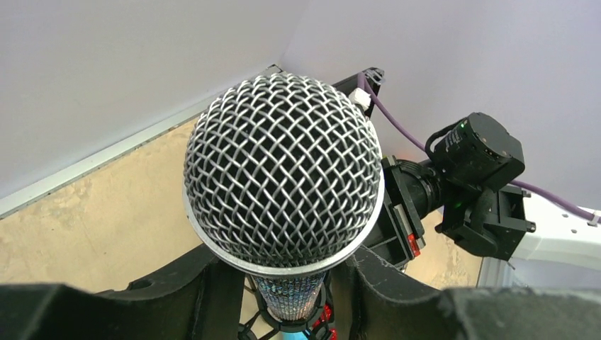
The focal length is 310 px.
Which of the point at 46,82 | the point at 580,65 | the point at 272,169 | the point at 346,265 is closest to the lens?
the point at 272,169

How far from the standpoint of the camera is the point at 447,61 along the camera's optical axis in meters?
0.617

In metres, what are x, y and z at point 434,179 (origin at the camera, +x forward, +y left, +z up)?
(0.320, -0.136, -0.007)

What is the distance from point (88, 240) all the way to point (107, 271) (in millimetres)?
53

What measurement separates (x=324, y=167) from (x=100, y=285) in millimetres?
458

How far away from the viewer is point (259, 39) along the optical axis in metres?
0.663

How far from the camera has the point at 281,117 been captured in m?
0.070

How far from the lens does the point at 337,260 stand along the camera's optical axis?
79mm

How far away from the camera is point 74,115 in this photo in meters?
0.416

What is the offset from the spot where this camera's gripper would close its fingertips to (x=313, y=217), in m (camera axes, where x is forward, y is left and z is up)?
(-0.077, -0.010, 0.014)

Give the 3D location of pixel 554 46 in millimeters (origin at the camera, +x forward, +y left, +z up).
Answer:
(514, -426, 215)

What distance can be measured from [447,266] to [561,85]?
0.424 m

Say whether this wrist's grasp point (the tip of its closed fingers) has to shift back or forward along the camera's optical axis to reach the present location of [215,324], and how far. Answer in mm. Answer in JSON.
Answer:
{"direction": "back", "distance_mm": 71}

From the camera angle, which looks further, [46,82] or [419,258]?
[419,258]

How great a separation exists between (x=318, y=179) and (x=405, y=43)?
2.207ft

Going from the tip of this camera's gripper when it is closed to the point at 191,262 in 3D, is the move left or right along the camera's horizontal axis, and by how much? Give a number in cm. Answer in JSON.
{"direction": "left", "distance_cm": 2.5}

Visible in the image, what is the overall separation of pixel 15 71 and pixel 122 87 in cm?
13.6

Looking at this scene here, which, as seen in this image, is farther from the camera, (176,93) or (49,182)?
(176,93)

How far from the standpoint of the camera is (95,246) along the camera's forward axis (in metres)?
0.421

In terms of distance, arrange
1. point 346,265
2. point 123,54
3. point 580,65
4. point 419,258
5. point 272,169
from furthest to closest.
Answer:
point 419,258
point 580,65
point 123,54
point 346,265
point 272,169

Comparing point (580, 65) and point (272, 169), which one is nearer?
point (272, 169)

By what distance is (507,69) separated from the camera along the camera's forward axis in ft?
1.858

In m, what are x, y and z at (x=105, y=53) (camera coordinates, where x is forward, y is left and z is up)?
(0.386, 0.256, 0.153)

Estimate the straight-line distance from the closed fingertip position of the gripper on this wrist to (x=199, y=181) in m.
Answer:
0.079

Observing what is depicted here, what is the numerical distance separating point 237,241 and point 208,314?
0.018 meters

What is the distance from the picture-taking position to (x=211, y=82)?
24.81 inches

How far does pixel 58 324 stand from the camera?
0.105ft
